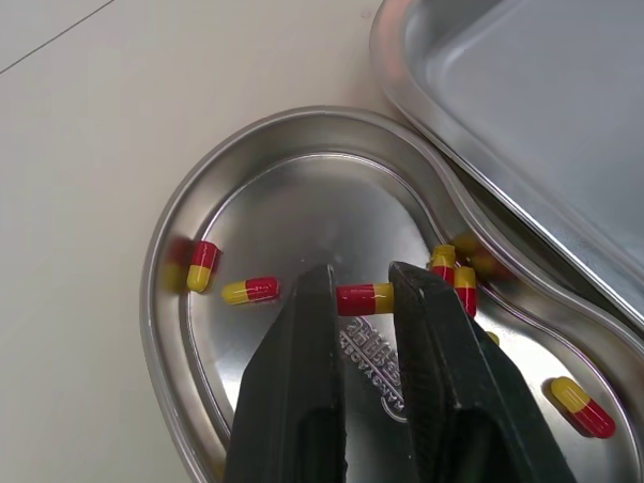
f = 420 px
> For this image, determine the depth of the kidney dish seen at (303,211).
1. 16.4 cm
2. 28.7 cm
1
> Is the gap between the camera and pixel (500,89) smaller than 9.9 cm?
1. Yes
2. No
2
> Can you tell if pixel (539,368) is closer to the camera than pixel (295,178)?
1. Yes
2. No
1
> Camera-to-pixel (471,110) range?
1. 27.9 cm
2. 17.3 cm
2
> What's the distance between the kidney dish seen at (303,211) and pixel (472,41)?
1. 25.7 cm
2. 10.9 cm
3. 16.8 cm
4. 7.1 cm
2
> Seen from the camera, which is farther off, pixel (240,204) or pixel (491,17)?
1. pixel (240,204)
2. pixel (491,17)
2
